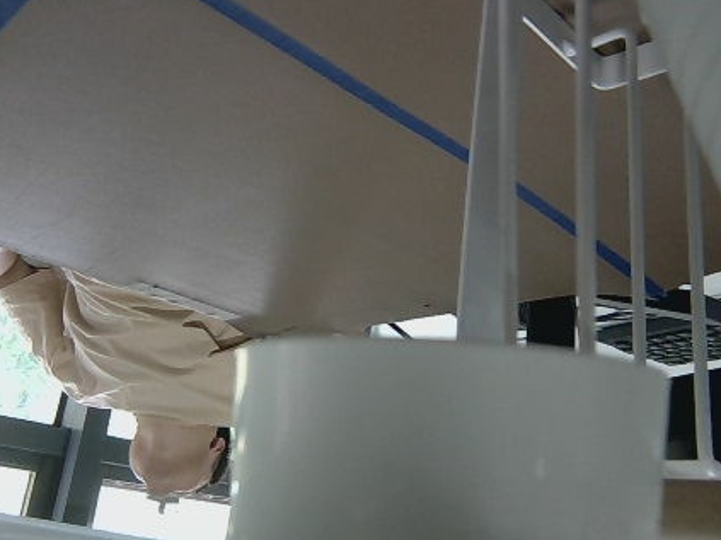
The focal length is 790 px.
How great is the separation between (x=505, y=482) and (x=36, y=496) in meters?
2.09

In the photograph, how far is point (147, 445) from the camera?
5.183 ft

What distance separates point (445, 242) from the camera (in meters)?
0.49

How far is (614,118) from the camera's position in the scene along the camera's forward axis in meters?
0.34

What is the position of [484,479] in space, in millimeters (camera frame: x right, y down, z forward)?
(16, 26, 98)

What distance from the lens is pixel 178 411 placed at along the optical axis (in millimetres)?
1455

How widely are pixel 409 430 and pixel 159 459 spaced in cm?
158.0

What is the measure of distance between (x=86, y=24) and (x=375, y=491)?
27.6 cm

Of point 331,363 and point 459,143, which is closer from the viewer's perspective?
point 331,363

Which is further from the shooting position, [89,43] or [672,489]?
[89,43]

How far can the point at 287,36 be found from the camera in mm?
309

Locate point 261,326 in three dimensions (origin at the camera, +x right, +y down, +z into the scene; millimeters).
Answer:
(-94, 54, 750)

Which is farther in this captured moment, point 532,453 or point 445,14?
point 445,14

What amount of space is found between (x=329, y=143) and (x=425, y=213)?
0.09 metres

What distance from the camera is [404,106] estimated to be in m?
0.35

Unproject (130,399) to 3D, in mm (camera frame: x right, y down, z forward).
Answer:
(-422, 238, 1438)

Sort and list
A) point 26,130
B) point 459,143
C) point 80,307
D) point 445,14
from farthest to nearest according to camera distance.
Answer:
point 80,307
point 26,130
point 459,143
point 445,14

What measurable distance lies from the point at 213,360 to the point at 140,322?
0.486 feet

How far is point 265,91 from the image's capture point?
0.35 m

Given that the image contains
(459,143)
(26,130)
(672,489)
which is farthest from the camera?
(26,130)

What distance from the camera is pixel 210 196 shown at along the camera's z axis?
470mm

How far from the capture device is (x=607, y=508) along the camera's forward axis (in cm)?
10.5

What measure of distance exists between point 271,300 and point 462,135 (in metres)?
0.33
